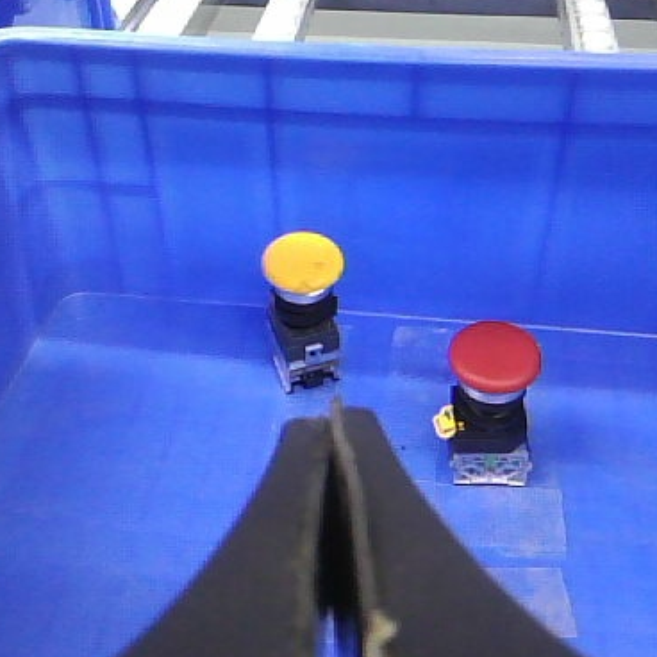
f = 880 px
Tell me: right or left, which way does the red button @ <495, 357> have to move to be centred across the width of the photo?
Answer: left
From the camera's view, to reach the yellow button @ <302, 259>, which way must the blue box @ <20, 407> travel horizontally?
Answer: right
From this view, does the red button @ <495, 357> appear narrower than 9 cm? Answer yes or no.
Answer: Yes
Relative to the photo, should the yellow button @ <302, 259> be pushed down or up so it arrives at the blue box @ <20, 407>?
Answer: down
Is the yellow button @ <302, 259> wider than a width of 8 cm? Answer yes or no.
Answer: No
